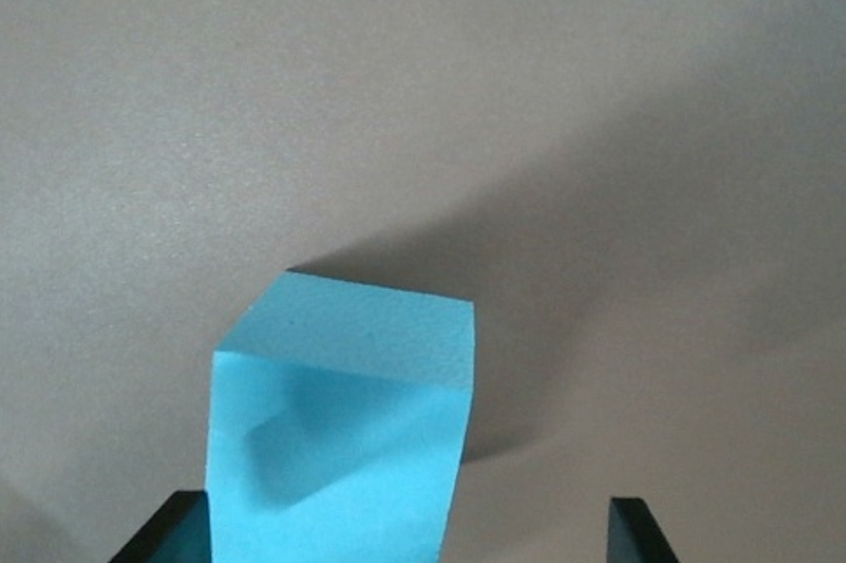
1. How distant is the light blue block at (339, 443) from the gripper fingertips?
0.029 m
